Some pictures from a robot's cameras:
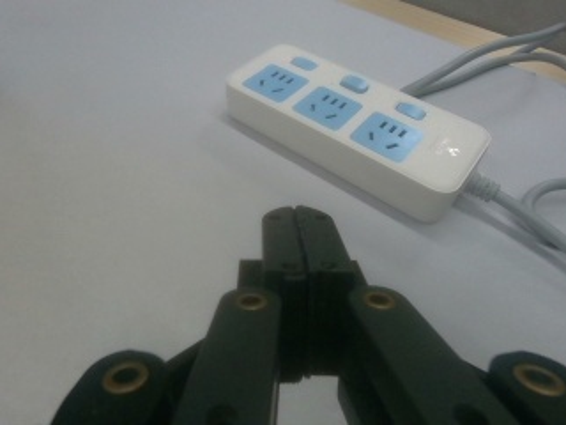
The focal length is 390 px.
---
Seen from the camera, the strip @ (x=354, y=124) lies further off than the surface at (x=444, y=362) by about 0.18 metres.
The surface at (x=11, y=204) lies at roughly 0.22 metres from the camera.
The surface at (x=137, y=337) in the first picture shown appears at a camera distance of 0.18 metres.
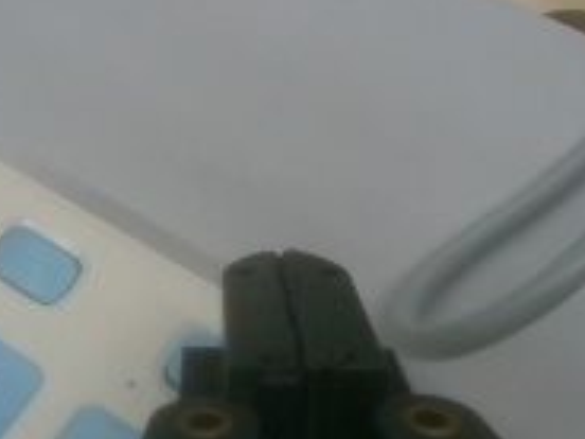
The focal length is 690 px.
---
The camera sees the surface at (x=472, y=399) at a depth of 0.16 metres.
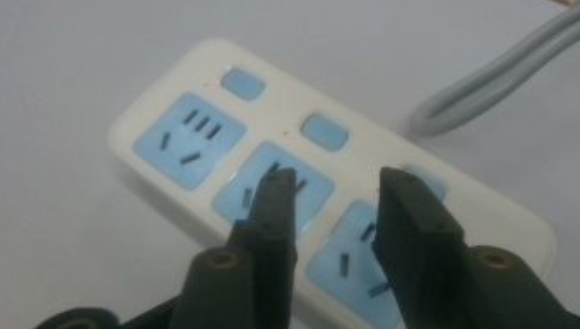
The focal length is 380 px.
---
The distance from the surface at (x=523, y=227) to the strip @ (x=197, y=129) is 0.13 metres.
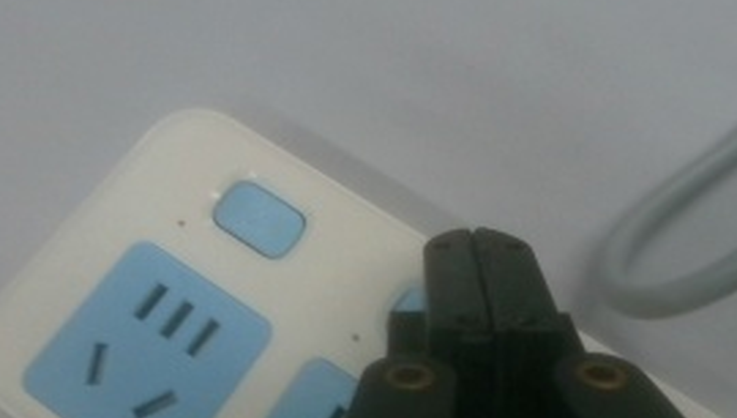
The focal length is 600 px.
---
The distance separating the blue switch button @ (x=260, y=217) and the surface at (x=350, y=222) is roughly 0.02 metres.
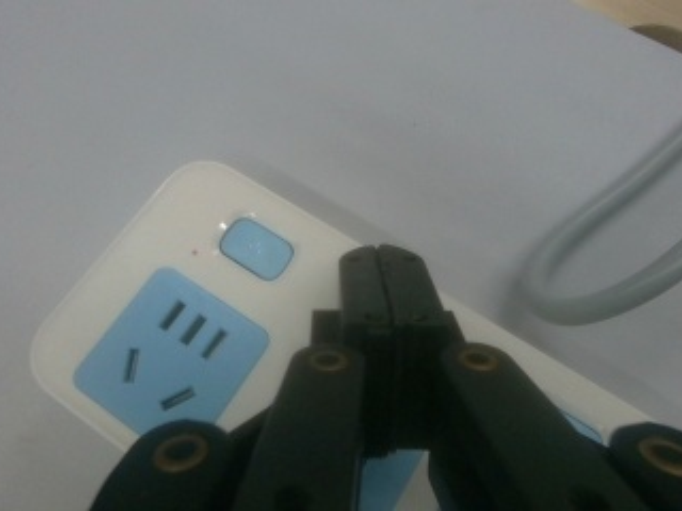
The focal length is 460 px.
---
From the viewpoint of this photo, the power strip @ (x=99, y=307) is 0.11 metres away.
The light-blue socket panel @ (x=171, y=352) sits 0.11 metres from the camera.
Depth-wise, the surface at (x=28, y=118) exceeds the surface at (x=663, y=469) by 0.11 metres.
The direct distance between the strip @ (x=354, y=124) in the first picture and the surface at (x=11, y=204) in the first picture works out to 0.22 metres.
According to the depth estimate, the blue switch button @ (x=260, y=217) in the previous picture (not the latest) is 0.12 metres from the camera.
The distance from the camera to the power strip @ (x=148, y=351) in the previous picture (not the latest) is 0.11 metres.
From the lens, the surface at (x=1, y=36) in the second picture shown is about 0.20 metres away.
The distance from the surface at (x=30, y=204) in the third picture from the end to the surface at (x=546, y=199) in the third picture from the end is 0.23 metres.
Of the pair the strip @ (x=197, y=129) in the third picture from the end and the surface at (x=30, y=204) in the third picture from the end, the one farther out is the surface at (x=30, y=204) in the third picture from the end.
